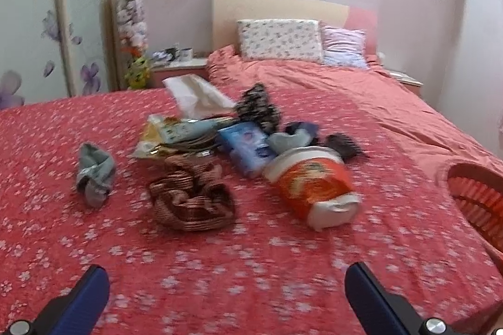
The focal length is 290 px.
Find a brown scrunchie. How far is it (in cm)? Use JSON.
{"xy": [191, 198], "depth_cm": 26.5}
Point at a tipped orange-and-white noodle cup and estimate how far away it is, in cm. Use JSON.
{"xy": [312, 184], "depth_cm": 25.8}
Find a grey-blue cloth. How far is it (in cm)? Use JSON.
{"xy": [96, 172], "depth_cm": 29.5}
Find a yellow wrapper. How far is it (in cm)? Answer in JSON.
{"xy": [161, 135], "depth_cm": 37.9}
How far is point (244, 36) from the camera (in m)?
1.94
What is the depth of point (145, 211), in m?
0.28
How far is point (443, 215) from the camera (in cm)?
27.5
